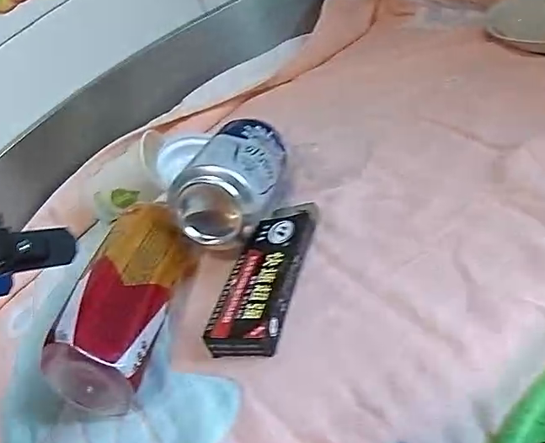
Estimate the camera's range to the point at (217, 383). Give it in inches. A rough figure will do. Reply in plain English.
Seen from the camera, the point at (217, 383) lies at a depth of 12 in.

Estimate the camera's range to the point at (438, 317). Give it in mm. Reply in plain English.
Relative to the camera, the point at (438, 317) sits at a depth of 267 mm.

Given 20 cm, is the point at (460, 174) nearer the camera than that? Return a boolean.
false

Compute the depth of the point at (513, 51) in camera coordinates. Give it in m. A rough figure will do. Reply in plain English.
The point at (513, 51) appears at a camera distance of 0.49 m.

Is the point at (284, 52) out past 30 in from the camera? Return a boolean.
false

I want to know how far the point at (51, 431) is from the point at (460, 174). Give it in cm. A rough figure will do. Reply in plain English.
The point at (460, 174) lies at a distance from the point at (51, 431) of about 35 cm.

